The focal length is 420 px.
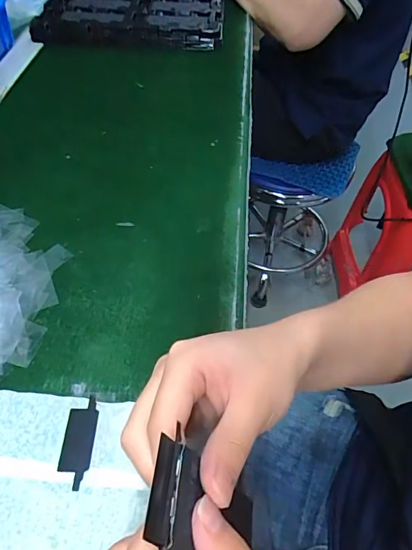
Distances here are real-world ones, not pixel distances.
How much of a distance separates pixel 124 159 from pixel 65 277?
14.7 cm

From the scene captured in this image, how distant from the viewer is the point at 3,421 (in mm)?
267

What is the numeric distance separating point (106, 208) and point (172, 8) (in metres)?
0.425

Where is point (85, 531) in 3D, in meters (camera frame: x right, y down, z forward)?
(-0.066, 0.140, 0.231)

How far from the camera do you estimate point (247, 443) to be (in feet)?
0.633

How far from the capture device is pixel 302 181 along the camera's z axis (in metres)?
0.933

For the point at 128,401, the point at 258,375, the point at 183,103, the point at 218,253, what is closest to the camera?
the point at 258,375

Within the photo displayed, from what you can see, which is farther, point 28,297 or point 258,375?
point 28,297

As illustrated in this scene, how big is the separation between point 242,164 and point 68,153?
7.13 inches

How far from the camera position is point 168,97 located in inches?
20.36

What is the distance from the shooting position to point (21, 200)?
0.388 meters

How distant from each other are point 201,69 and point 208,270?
35.1cm

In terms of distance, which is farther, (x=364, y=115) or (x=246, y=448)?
(x=364, y=115)

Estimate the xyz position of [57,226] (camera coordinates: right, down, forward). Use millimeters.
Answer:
(-132, -43, 370)

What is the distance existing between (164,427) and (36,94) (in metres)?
0.460

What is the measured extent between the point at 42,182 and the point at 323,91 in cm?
60.6

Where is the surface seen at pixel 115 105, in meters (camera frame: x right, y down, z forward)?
(-0.106, -0.200, 0.491)

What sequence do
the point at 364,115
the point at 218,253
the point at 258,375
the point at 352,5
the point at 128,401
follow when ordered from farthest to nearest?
the point at 364,115
the point at 352,5
the point at 218,253
the point at 128,401
the point at 258,375

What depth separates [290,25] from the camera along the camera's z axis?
65.7 cm

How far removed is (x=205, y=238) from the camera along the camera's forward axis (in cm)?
37.1

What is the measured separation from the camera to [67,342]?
11.94 inches

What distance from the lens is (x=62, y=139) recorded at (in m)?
0.439
